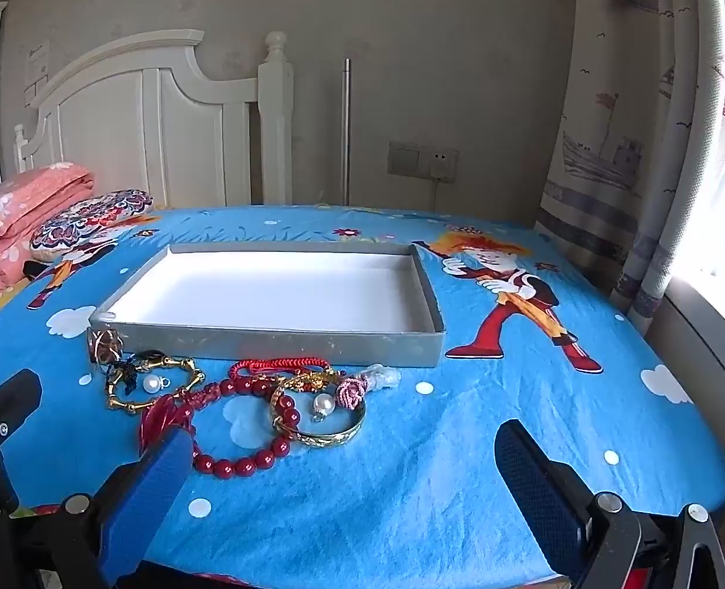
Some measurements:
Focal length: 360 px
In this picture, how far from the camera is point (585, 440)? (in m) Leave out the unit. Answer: 0.205
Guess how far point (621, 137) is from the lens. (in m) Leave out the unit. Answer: 0.464
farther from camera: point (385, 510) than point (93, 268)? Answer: no
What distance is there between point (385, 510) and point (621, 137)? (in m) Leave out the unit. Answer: 0.656
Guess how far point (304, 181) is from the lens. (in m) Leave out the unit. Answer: 0.986
